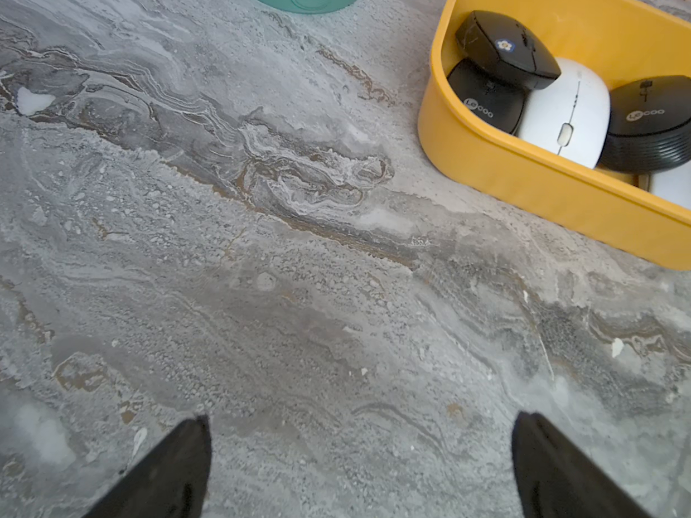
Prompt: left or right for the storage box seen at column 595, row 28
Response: Right.

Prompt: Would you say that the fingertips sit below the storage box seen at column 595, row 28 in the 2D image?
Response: Yes.

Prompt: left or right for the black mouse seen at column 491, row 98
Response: Right.

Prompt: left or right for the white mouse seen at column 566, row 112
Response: Right.

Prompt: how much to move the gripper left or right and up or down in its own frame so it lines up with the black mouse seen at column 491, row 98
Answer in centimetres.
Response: 8.5cm to the right, 4.2cm up.

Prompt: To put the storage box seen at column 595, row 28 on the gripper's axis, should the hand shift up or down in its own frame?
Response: Up.

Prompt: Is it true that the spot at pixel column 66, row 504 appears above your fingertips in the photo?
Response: No.

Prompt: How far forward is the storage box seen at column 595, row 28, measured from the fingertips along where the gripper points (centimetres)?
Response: Roughly 25.0cm.

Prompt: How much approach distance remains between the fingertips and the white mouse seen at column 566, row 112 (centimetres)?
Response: Roughly 19.5cm.

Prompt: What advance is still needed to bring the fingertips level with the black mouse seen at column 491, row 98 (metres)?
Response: Roughly 0.189m.

